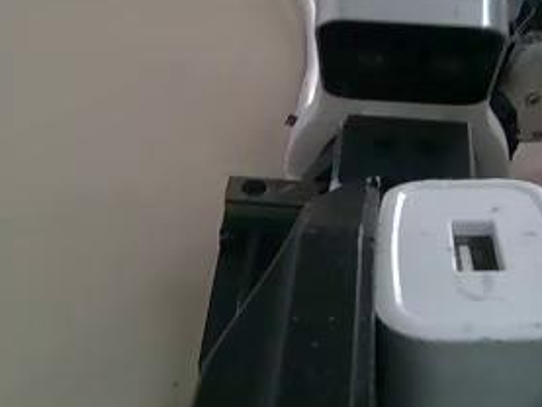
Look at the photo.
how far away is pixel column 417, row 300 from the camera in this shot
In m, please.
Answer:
0.074 meters
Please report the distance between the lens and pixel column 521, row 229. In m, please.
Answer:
0.083 meters
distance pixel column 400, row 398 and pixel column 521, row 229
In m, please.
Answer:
0.024 meters
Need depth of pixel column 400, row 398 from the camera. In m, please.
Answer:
0.074 meters
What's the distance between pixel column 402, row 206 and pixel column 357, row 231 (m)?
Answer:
0.011 meters
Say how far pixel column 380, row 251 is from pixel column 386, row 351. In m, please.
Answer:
0.013 meters
